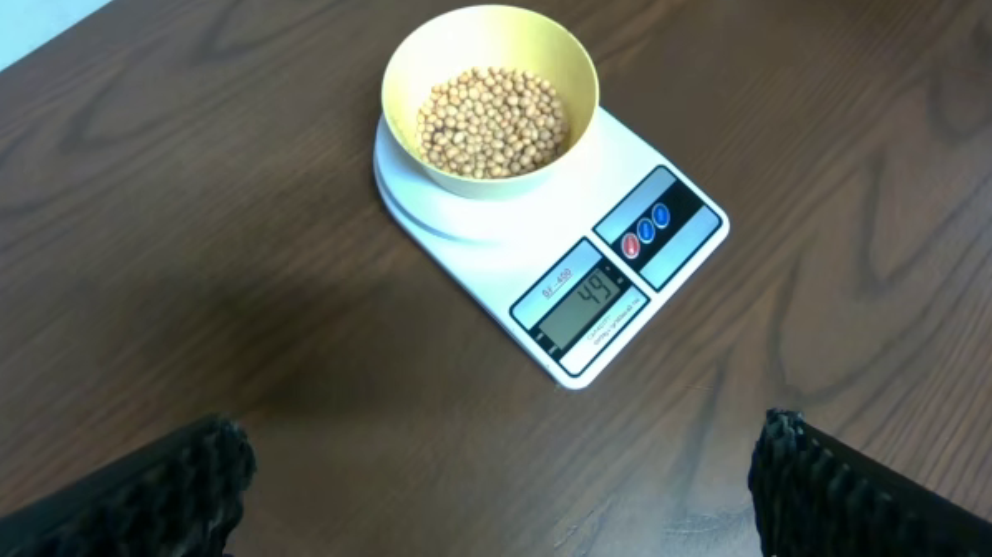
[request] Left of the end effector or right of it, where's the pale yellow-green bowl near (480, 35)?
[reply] left
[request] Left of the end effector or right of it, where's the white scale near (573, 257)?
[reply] right
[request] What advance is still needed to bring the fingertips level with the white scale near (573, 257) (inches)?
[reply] 8.6 inches
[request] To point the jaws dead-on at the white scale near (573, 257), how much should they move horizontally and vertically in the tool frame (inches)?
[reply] 1.6 inches to the right and 2.7 inches down
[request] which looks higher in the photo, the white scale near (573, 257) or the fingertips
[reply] the white scale near (573, 257)
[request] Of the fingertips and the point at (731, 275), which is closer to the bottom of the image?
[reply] the fingertips
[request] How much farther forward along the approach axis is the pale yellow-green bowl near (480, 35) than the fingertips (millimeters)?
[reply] 281 millimeters
